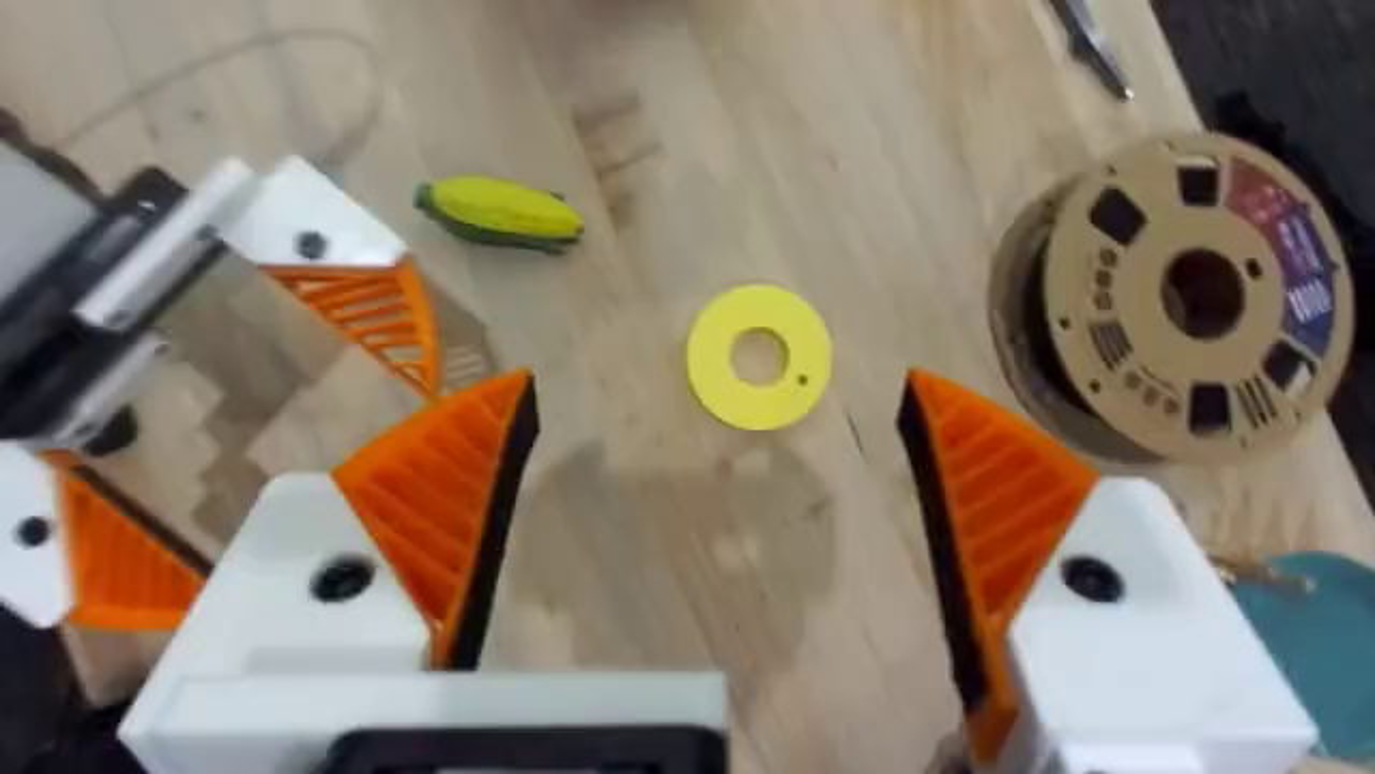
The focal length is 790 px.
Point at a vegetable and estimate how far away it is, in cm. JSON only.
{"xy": [499, 209], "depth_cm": 44.4}
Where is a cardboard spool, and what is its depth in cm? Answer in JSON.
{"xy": [1187, 295], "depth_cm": 48.2}
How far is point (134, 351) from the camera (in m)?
0.30
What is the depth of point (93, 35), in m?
0.46
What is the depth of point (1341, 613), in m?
0.44
